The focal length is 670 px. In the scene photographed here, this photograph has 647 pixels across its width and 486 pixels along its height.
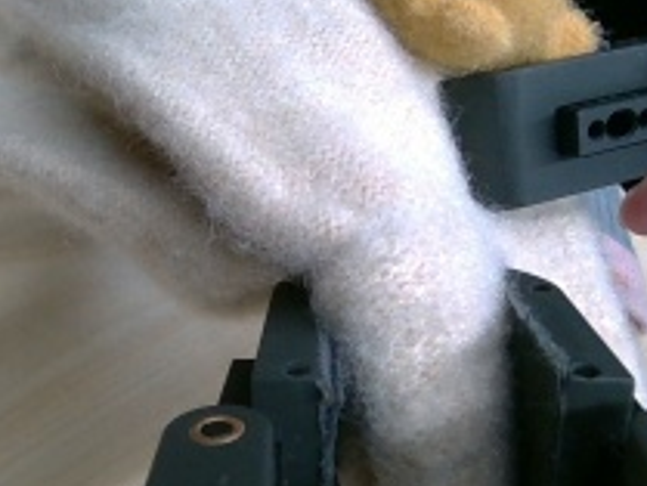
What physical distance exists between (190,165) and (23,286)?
0.134 m

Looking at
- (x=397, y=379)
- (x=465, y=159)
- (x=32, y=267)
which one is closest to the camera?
(x=397, y=379)

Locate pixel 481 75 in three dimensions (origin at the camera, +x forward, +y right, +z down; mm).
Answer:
(101, 24, -25)

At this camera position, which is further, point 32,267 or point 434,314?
point 32,267

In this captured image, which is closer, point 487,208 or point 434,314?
point 434,314

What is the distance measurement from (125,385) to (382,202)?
143 millimetres

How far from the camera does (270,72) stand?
8.9 centimetres

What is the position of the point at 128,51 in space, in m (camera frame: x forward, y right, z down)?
(0.090, -0.025, -0.025)

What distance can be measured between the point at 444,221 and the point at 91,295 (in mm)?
154

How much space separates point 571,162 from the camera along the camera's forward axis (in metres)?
0.118

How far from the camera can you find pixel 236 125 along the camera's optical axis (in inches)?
3.52

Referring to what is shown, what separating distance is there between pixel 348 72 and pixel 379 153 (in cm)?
1.2

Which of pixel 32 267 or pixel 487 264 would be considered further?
pixel 32 267

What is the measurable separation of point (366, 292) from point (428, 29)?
44 mm

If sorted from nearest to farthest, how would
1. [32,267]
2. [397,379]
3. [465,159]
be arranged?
[397,379] < [465,159] < [32,267]

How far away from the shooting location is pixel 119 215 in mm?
97

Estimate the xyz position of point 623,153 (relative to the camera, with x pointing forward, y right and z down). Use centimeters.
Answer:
(11.9, 5.4, -1.6)

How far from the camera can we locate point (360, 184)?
3.48 inches

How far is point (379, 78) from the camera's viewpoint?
0.092 m

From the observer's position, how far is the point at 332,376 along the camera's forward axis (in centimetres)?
8.5

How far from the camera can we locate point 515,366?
0.088 m

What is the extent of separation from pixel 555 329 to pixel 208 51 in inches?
2.23

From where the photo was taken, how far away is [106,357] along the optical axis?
0.206 meters
